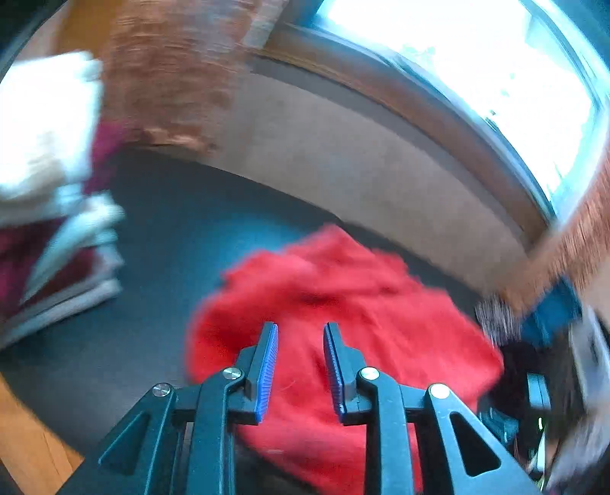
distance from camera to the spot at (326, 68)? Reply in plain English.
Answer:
Looks like 0.469 meters.
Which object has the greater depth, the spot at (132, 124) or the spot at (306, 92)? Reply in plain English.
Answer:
The spot at (306, 92) is more distant.
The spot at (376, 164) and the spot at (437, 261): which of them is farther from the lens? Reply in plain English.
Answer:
The spot at (437, 261) is more distant.
